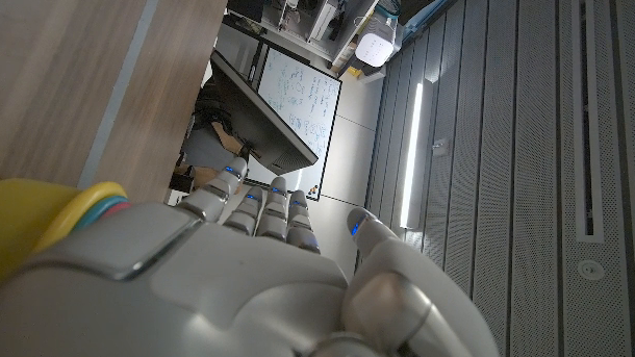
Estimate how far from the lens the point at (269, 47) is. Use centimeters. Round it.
I'd estimate 217 cm.
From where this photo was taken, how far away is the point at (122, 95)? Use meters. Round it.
About 0.21 m.
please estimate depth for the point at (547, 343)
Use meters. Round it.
Close to 1.02 m.
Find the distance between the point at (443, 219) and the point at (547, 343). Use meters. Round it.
Around 0.78 m, point to point.
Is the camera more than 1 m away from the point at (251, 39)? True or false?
True.
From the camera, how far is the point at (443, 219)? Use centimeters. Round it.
Close to 167 cm.
